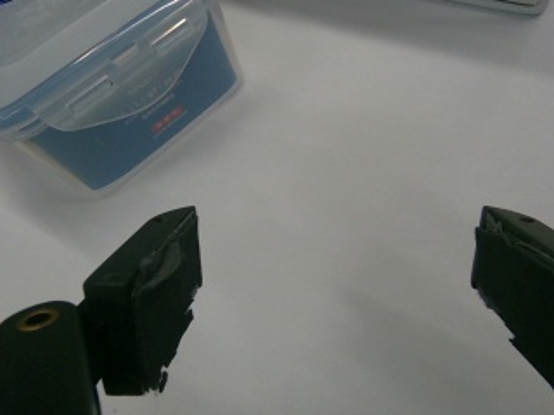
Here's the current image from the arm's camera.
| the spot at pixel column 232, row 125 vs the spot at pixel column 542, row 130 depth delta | 44 mm |
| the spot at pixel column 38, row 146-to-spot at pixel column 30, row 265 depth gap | 33 mm |
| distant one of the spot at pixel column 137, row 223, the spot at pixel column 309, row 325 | the spot at pixel column 137, row 223 |
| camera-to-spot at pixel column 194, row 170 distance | 203 mm |
